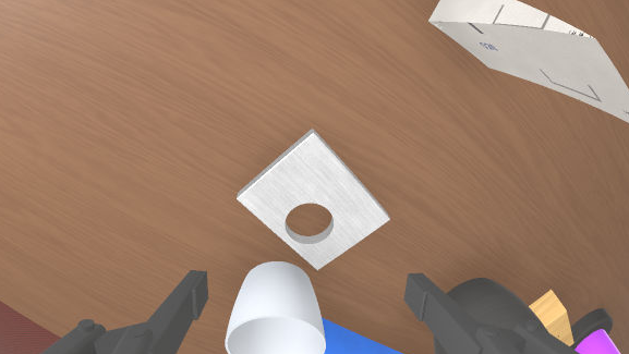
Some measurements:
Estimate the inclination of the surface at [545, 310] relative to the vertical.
about 0 deg

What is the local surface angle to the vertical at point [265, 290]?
about 6 deg

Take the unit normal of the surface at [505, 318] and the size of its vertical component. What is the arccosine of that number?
about 85 deg

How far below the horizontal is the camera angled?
about 65 deg

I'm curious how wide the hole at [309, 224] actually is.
about 3 centimetres

